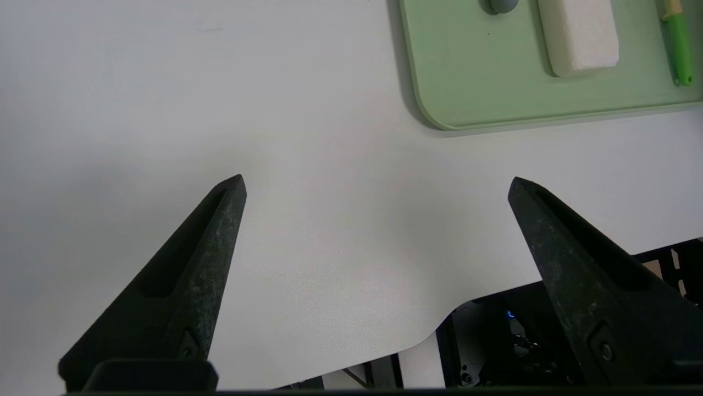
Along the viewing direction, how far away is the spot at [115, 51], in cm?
23.6
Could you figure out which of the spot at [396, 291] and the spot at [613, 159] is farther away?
spot at [613, 159]
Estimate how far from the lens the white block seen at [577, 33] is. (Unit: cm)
31.2
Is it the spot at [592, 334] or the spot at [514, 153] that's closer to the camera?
spot at [592, 334]
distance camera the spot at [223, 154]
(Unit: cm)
25.0
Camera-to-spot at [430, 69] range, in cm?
29.7
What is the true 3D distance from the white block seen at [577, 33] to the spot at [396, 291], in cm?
27.7
